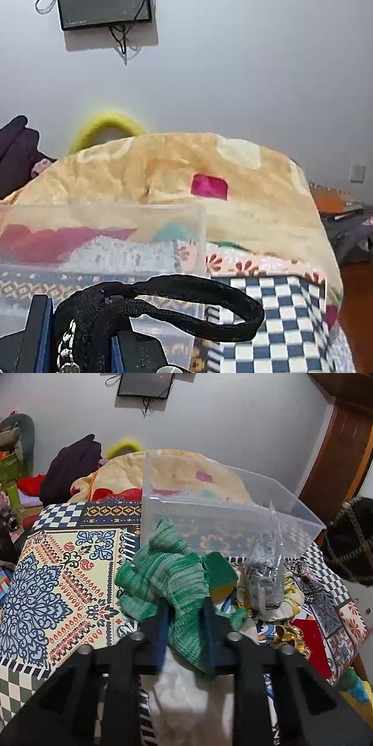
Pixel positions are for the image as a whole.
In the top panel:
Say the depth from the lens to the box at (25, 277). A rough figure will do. It's 35 cm away.
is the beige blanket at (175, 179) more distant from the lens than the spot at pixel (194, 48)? No
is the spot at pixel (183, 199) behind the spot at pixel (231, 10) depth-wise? No
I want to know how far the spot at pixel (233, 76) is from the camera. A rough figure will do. The spot at pixel (233, 76) sits about 158 cm away.
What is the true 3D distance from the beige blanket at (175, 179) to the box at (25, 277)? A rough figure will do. Close to 51 cm.
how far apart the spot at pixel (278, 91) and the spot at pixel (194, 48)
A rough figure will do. Somewhere around 43 cm.
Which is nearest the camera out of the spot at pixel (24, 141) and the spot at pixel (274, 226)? The spot at pixel (274, 226) is nearer.
